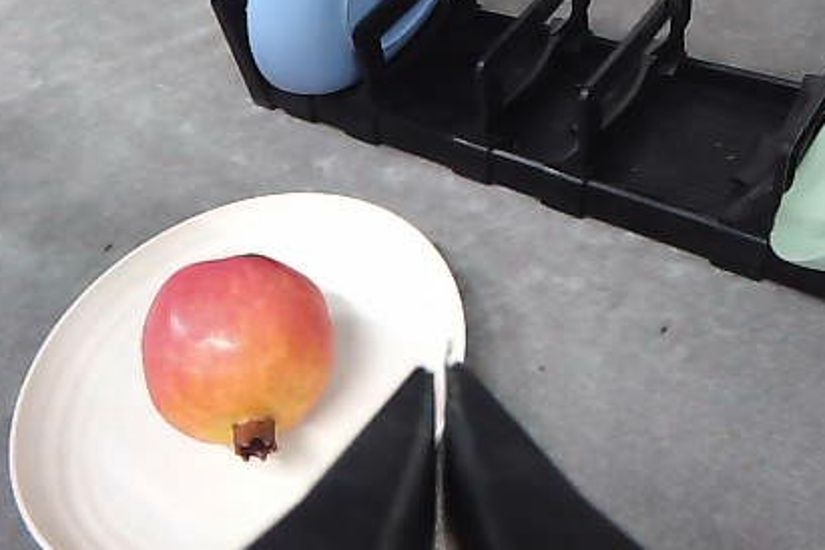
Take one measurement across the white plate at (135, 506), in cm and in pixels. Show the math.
Physical size ≈ 20.2 cm
Opposite edges: (22, 517), (427, 241)
Size in pixels = √((427 − 22)² + (517 − 241)²) = 490 px
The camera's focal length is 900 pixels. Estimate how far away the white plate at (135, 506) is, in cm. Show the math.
Distance from the camera = focal length × physical size ÷ size in pixels = 900 × 20.2 ÷ 490 = 37.1 cm
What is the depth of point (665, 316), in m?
0.401
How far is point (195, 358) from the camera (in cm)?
35.4
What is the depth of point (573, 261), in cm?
43.2
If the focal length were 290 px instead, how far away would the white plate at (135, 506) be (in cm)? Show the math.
Distance from the camera = focal length × physical size ÷ size in pixels = 290 × 20.2 ÷ 490 = 12.0 cm
